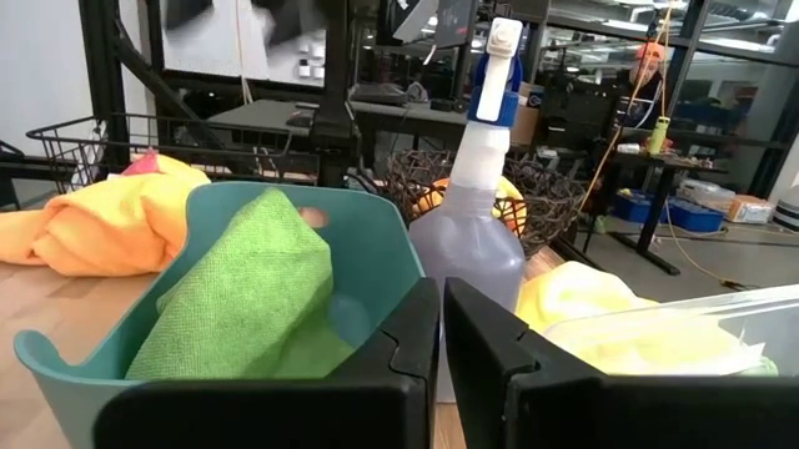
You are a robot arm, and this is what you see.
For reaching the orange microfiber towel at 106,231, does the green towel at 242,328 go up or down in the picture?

Up.

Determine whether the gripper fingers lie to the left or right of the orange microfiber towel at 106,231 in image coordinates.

Right.

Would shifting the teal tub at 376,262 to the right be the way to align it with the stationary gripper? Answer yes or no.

Yes.

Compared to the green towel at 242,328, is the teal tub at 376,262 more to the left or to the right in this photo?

Right.

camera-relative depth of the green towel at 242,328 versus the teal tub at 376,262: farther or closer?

Closer.

